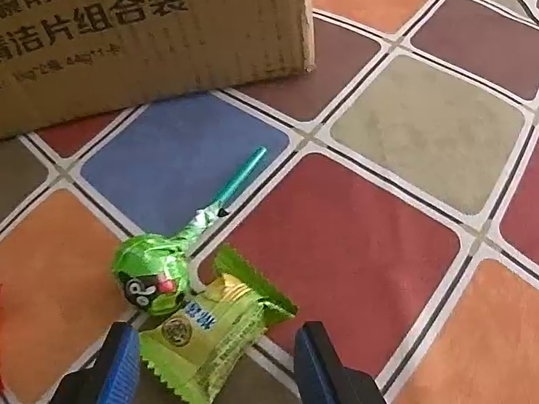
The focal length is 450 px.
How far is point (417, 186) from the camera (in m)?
0.149
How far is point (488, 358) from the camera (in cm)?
11.1
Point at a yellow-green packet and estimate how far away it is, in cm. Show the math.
Pixel: (195, 349)
Edges: (163, 382), (262, 276)
Apparent span = sqrt((262 - 163)**2 + (382 - 276)**2) = 145 px
True span ~ 4.2 cm
Depth = focal length * true span / apparent span = 450 * 4.2 / 145 = 13.0 cm
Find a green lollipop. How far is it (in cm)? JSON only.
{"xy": [151, 264], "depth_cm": 12.7}
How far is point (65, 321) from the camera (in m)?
0.148
